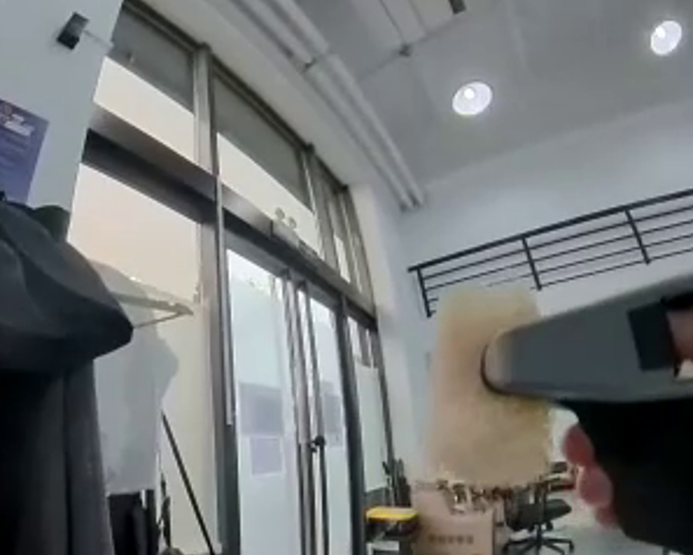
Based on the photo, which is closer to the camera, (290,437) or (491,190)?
(290,437)

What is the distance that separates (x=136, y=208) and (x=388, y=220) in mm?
4211

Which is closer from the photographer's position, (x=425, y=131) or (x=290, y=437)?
(x=290, y=437)

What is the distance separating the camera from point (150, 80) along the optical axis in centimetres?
220.5

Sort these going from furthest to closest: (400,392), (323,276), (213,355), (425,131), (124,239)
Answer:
(425,131), (400,392), (323,276), (213,355), (124,239)

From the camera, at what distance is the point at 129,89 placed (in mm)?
1943

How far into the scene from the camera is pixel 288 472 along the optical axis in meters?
1.97

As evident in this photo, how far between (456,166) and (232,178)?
15.522 ft

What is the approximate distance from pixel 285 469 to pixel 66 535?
1.89 meters

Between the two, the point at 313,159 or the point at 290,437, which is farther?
the point at 313,159

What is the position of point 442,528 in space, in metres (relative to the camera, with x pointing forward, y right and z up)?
(2.935, 1.091, -2.254)

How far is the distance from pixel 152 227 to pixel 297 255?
1.30 meters

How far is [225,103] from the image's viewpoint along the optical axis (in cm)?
310.9

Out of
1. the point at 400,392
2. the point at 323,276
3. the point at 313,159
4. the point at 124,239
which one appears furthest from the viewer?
the point at 313,159

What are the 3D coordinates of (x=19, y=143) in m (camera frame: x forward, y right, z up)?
(0.770, -0.892, 0.489)

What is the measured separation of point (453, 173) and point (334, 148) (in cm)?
244.3

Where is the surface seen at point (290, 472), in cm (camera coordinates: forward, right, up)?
(199.5, -29.2, -121.9)

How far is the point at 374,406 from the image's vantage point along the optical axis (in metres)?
3.65

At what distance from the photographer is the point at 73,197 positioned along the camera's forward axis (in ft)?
2.92

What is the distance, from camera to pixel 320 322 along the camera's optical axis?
120.32 inches

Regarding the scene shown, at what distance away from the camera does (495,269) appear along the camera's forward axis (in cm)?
539.0

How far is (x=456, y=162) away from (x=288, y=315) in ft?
15.99

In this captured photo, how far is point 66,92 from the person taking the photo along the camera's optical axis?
1012 millimetres
